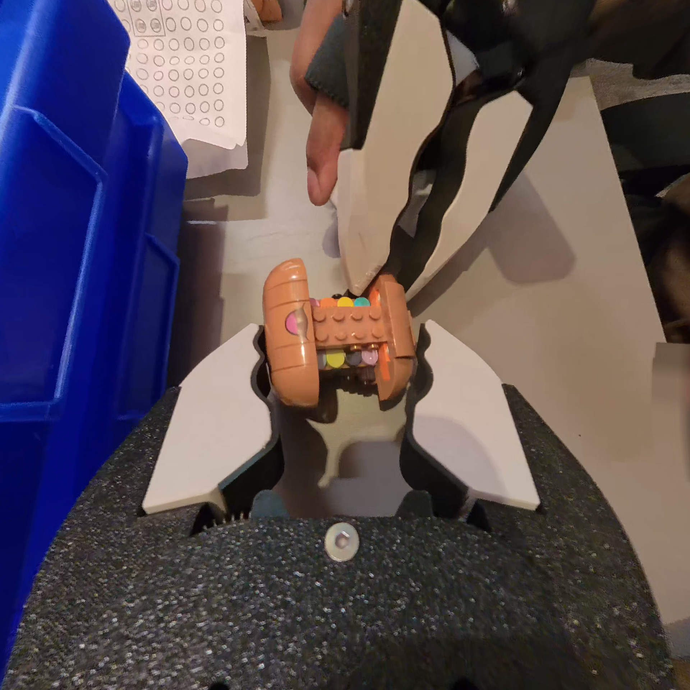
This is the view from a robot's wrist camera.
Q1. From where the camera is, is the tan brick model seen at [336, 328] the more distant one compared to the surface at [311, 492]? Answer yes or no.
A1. No

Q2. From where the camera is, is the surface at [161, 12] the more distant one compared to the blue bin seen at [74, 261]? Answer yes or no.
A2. Yes

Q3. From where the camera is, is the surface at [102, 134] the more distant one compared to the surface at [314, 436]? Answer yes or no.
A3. No

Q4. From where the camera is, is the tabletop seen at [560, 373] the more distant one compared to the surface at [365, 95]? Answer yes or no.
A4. Yes

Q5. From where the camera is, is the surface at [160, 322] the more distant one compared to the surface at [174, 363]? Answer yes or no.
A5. No

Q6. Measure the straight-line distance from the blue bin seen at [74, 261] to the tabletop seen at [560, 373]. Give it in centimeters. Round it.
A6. 22 centimeters

